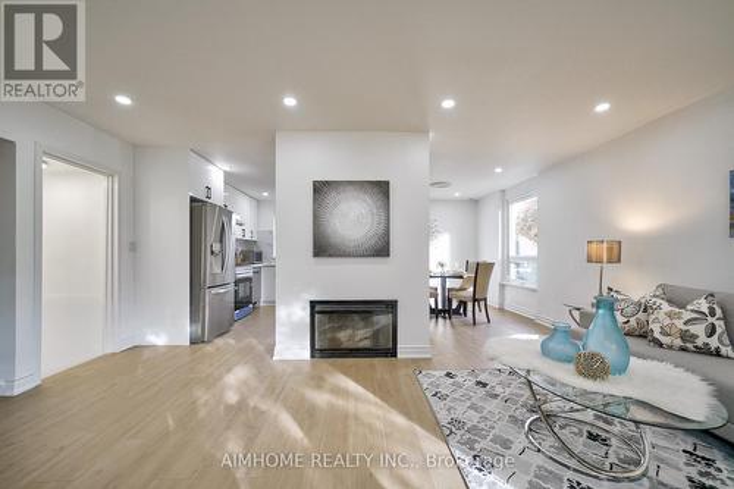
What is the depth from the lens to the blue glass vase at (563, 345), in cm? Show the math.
Edge pixels: (560, 322), (560, 362)
Physical size parallel to the image plane ~ 25.5 cm
Apparent size = 362 - 322 = 40 px
Focal length ~ 300 px
Depth = focal length * physical size / apparent size = 300 * 25.5 / 40 = 191.2 cm
